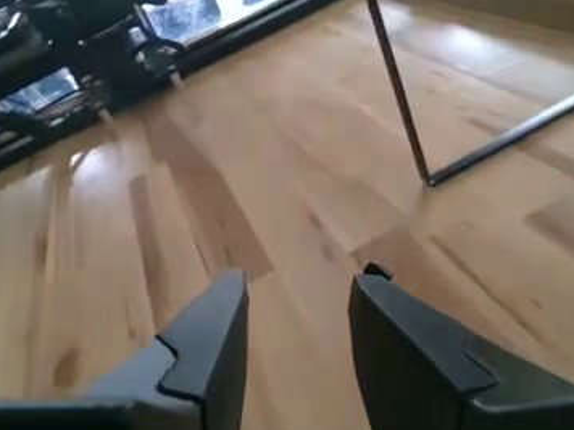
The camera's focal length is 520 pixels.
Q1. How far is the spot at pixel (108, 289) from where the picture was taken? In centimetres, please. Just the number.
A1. 39.0

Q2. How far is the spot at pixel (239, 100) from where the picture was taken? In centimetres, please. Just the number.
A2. 59.0

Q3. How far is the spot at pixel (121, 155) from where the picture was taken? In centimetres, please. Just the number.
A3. 58.1

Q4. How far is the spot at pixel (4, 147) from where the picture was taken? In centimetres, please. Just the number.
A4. 72.2

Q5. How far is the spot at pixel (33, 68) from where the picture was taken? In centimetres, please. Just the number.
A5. 102.2

